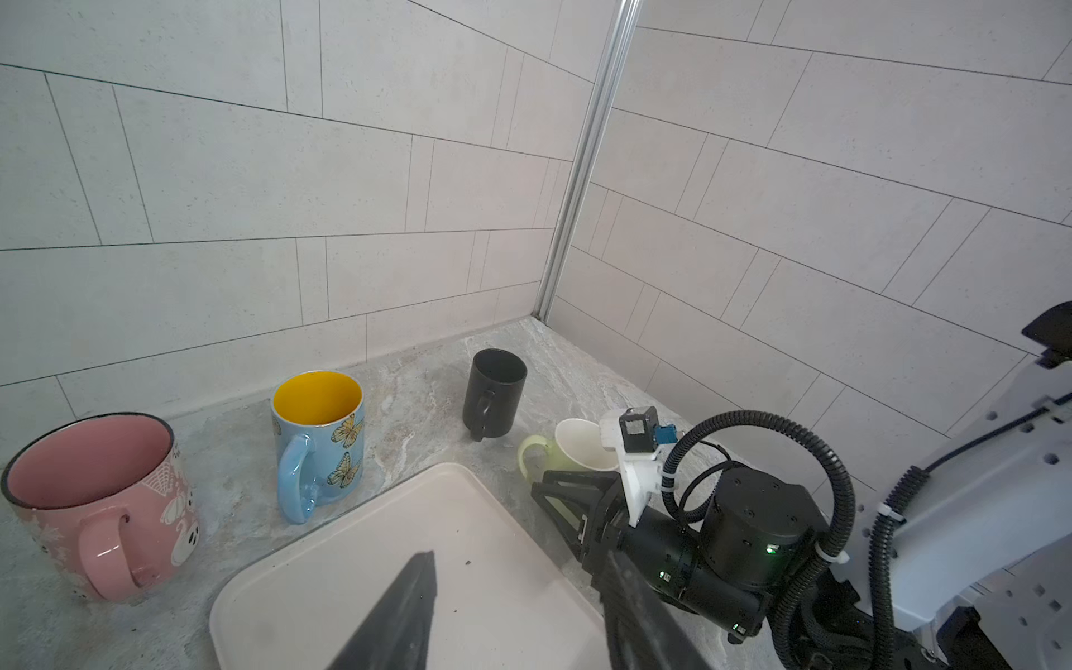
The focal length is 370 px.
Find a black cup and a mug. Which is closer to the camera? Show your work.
Black cup: at (489, 406), depth ≈ 50.2 cm
Mug: at (318, 403), depth ≈ 41.7 cm
Comparison: 41.7 < 50.2
Answer: mug
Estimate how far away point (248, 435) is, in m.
0.462
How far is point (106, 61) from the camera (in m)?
0.314
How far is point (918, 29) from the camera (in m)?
0.479
